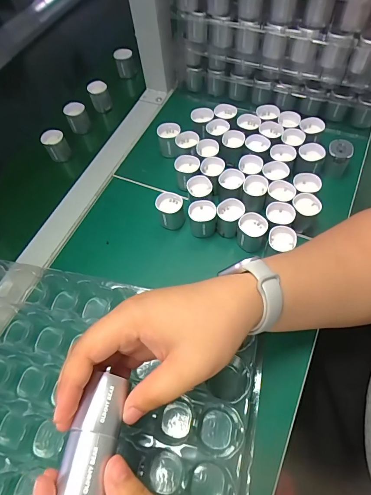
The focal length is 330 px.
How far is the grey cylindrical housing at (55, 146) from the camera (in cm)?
47.2
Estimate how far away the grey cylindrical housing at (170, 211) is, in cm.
38.5
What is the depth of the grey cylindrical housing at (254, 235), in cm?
36.2
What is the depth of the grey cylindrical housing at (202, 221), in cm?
37.6
